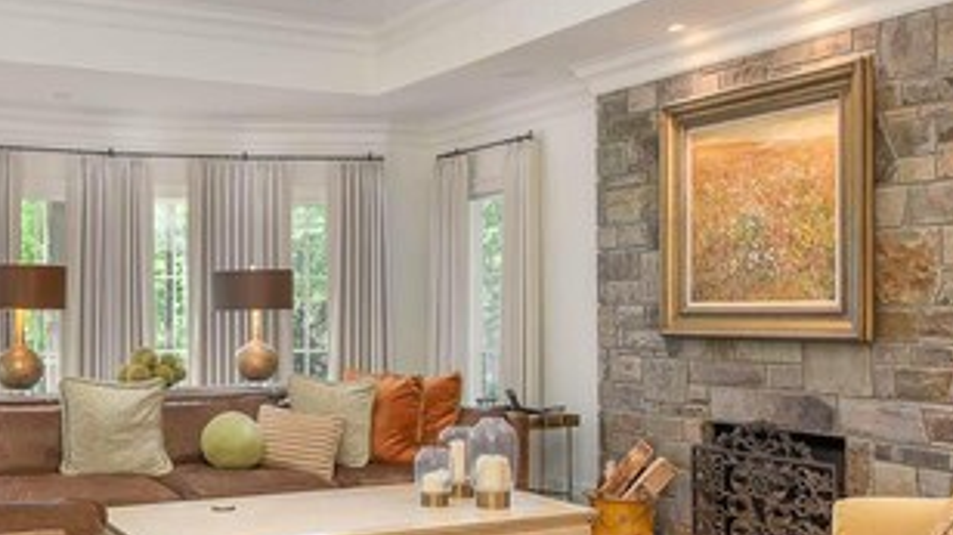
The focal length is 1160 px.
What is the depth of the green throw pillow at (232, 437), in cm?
560.2
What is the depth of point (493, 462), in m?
4.53
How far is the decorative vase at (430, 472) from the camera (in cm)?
457.4
